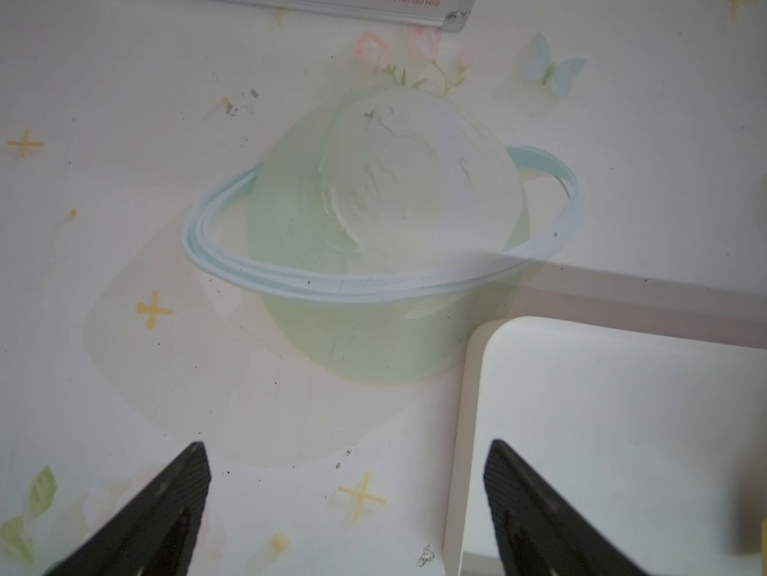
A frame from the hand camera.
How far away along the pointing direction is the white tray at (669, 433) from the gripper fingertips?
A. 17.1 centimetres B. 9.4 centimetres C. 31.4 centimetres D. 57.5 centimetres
B. 9.4 centimetres
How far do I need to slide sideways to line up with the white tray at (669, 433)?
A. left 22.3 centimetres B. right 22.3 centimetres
B. right 22.3 centimetres
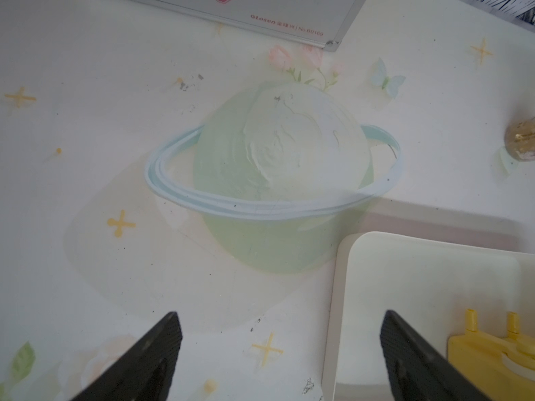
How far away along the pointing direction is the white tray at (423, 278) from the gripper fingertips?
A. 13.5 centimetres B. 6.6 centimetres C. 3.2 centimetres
A. 13.5 centimetres
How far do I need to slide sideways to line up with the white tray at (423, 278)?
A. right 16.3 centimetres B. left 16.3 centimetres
A. right 16.3 centimetres
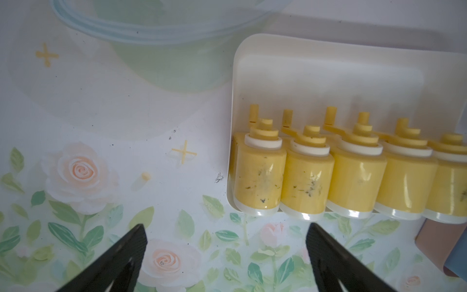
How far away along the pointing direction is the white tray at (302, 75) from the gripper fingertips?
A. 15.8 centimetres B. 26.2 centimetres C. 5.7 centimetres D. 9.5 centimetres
A. 15.8 centimetres
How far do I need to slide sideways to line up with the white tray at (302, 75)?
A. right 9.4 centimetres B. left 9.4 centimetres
A. right 9.4 centimetres
